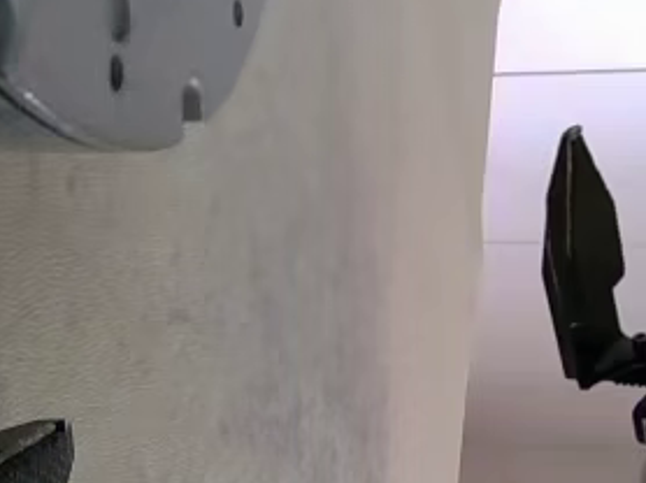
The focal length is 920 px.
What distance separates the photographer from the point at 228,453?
0.664ft

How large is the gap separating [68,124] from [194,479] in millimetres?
118

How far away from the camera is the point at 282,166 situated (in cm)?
24.5

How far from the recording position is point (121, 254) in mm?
153

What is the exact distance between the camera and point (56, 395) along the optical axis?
0.131 metres

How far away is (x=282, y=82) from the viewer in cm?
24.5

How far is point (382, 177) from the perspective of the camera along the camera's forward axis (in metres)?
0.366

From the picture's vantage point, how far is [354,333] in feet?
1.059

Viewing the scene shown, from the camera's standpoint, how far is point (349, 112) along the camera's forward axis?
1.033ft

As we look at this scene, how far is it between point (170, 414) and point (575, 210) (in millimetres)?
116

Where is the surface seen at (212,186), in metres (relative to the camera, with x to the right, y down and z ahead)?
(-0.023, -0.011, 0.196)

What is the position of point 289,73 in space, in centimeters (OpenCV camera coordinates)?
(-0.9, -4.4, 25.0)

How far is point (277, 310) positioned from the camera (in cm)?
23.9

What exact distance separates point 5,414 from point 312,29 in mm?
179

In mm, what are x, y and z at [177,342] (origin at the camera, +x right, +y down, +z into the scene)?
(-28, 20, 175)

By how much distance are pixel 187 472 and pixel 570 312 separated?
11.4 cm
